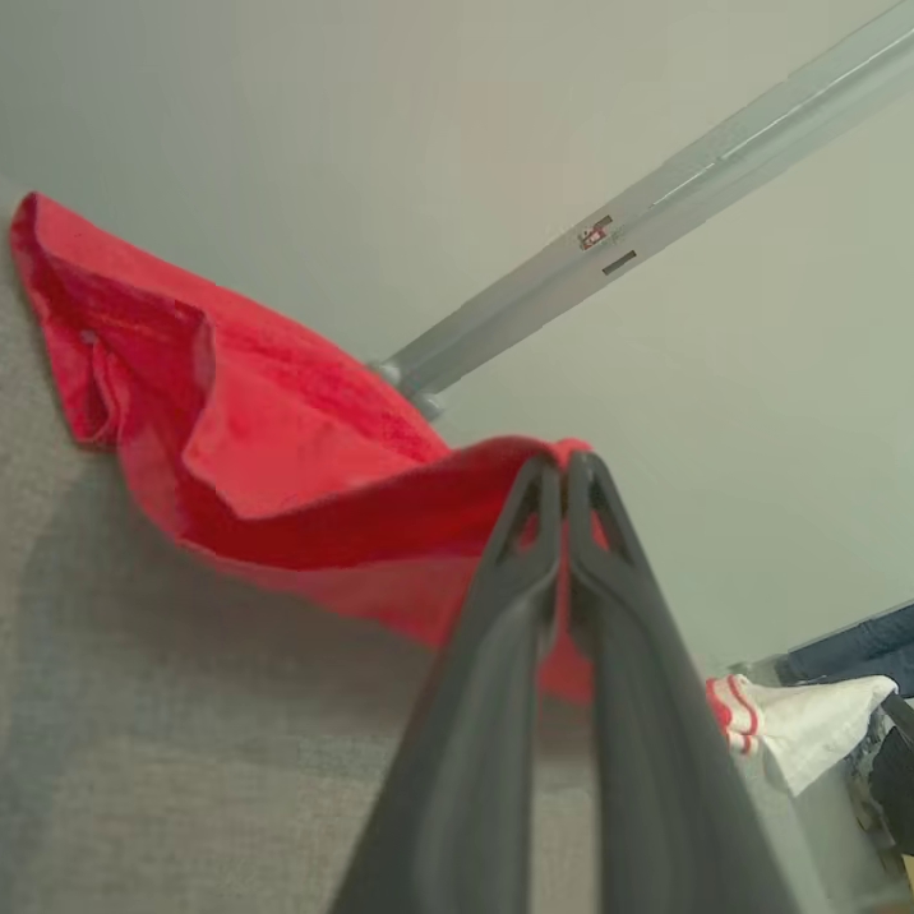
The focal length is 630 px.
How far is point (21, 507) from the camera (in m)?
0.173
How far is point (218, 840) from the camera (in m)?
0.169
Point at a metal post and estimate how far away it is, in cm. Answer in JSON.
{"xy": [806, 110], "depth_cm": 52.9}
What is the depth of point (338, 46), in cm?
43.2
